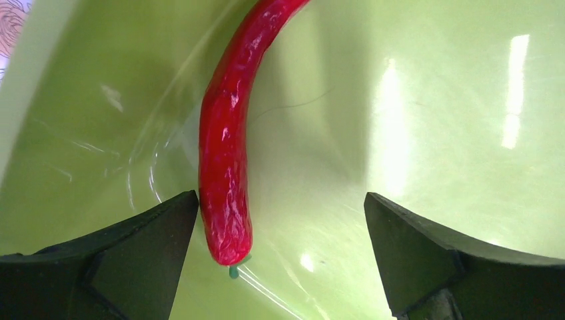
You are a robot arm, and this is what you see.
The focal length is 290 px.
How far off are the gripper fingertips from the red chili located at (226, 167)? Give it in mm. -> About 37 mm
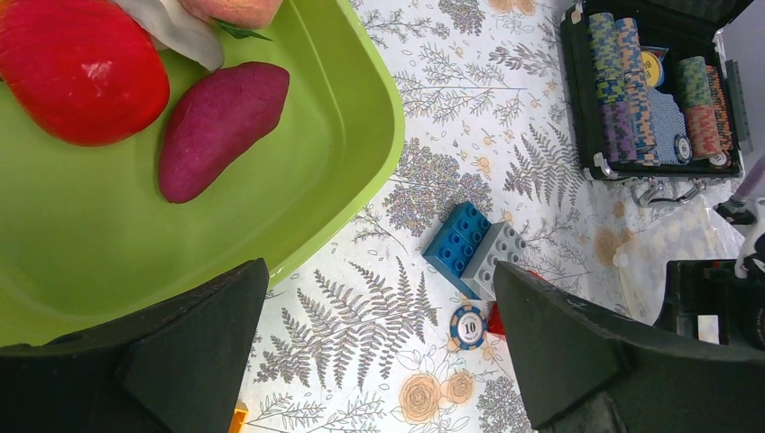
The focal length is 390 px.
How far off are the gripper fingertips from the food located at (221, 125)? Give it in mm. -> About 155 mm
